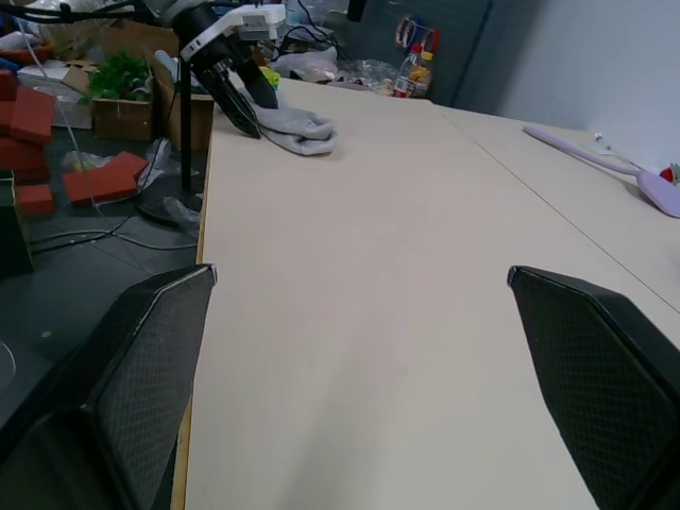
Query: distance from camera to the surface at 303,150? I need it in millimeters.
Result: about 449 millimeters
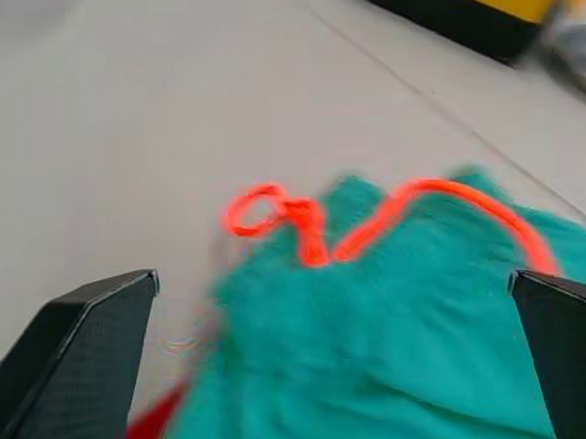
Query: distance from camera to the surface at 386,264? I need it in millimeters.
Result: about 243 millimeters
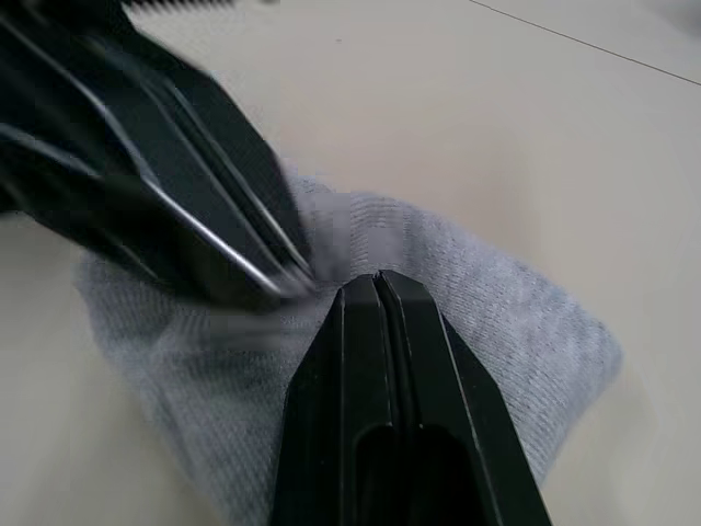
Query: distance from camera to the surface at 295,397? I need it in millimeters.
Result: about 62 millimeters
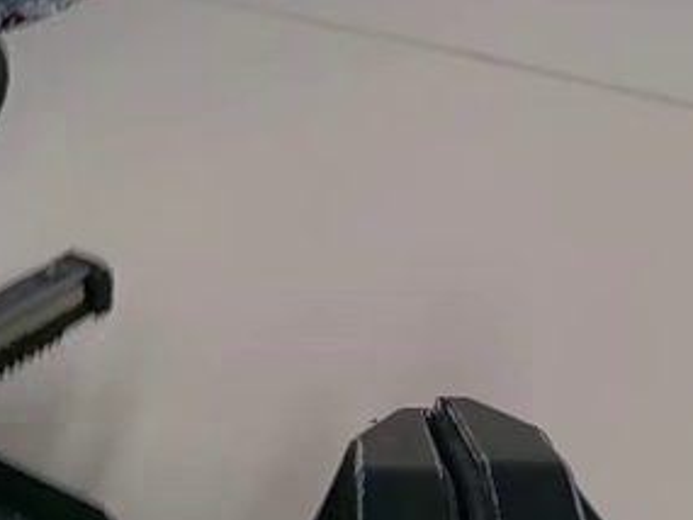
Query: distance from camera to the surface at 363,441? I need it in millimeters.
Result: about 79 millimeters
